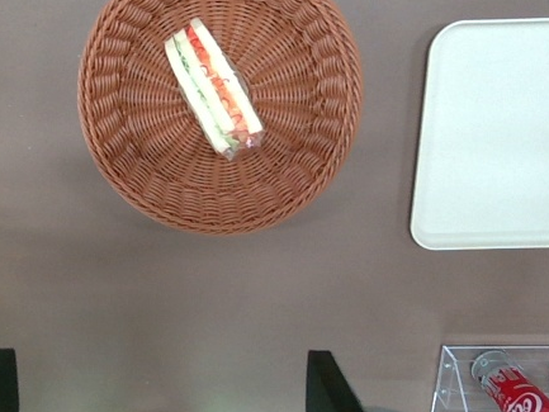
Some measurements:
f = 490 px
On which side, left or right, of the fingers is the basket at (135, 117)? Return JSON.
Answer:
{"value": "left"}
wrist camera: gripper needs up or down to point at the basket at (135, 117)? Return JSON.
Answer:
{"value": "up"}
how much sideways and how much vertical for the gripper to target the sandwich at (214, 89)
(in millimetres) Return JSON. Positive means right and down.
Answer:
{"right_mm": 26, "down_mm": -104}
